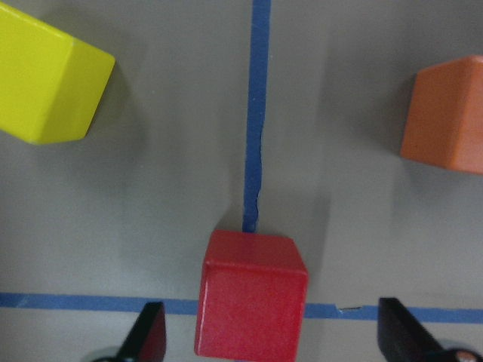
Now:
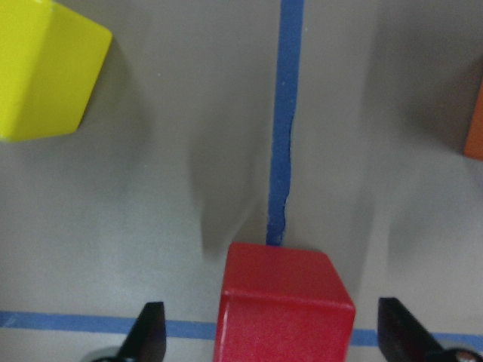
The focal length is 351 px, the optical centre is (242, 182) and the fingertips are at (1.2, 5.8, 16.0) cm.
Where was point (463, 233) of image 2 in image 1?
[404, 221]
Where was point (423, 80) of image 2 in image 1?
[365, 95]
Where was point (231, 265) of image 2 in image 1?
[212, 245]
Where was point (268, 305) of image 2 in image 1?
[241, 272]
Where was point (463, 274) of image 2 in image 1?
[406, 256]
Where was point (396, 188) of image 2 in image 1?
[347, 183]
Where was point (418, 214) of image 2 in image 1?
[366, 205]
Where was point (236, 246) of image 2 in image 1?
[217, 232]
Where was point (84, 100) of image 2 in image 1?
[91, 113]
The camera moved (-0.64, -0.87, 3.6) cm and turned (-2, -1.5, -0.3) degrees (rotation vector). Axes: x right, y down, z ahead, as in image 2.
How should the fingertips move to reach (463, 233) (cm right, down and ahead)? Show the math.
In image 1: (404, 221)
Lens distortion: small
Without the rotation = (404, 221) rotated by (2, 1.5, 0.3) degrees = (415, 210)
Shift in x = 415 - 463 = -48 px
Pixels from centre = 415 - 242 = 173 px
Depth = (focal length * move right - pixels from centre * move ahead) / shift = (351 * (-0.64) - 173 * 3.6) / (-48) = (-224.64 - 622.8) / (-48) = -847.44 / (-48) = 17.7 cm
Right of the camera = (x - centre x) * depth / focal length = (463 - 242) * 17.7 / 351 = 11.1 cm
Down from the camera = (y - centre y) * depth / focal length = (233 - 182) * 17.7 / 351 = 2.6 cm
From the fingertips = (right, down, depth) - fingertips = (11.1, 2.6, 17.7) - (1.2, 5.8, 16.0) = (9.9, -3.2, 1.7) cm
If I closed now, would that point be between the fingertips? no
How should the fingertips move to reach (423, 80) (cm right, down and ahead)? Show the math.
In image 1: (365, 95)
Lens distortion: small
Without the rotation = (365, 95) rotated by (2, 1.5, 0.3) degrees = (377, 82)
Shift in x = 377 - 423 = -46 px
Pixels from centre = 377 - 242 = 135 px
Depth = (focal length * move right - pixels from centre * move ahead) / shift = (351 * (-0.64) - 135 * 3.6) / (-46) = (-224.64 - 486) / (-46) = -710.64 / (-46) = 15.4 cm
Right of the camera = (x - centre x) * depth / focal length = (423 - 242) * 15.4 / 351 = 7.9 cm
Down from the camera = (y - centre y) * depth / focal length = (80 - 182) * 15.4 / 351 = -4.5 cm
From the fingertips = (right, down, depth) - fingertips = (7.9, -4.5, 15.4) - (1.2, 5.8, 16.0) = (6.7, -10.3, -0.6) cm
If I closed now, would that point be between the fingertips? no
